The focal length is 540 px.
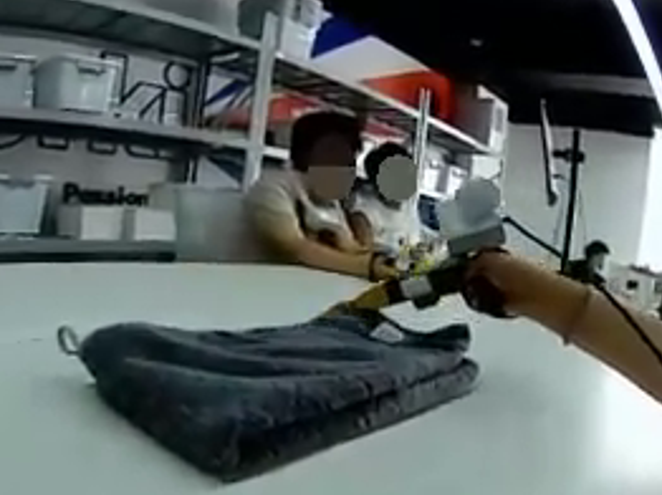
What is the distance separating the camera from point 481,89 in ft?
17.798

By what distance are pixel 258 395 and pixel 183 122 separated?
3219 mm

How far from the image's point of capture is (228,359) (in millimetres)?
349

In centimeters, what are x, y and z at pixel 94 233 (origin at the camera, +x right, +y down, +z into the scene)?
(-108.2, -9.9, 231.2)

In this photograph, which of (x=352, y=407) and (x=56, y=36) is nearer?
(x=352, y=407)

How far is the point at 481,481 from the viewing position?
29.4cm

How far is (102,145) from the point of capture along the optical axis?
9.286 feet

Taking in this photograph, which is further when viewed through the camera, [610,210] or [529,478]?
[610,210]

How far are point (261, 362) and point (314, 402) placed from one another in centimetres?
5.5

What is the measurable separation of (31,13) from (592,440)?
2.726 meters

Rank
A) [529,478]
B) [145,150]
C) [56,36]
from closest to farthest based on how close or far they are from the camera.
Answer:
1. [529,478]
2. [56,36]
3. [145,150]

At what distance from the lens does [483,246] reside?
0.543 meters

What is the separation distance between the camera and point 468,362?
0.512m

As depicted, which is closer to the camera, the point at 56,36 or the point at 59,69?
the point at 59,69

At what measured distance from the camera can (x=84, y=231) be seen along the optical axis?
7.447 feet

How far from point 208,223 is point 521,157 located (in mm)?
5205

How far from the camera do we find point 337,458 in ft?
0.991

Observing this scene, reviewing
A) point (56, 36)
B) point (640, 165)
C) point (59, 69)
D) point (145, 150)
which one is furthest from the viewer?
point (640, 165)

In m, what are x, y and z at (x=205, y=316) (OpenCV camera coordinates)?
(-0.158, 0.086, 0.660)

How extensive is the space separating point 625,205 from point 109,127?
18.204ft

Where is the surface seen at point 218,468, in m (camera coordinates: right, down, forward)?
(-0.058, 0.114, 0.256)

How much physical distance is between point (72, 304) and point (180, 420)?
43.8cm

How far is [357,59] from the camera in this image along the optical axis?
457.4cm
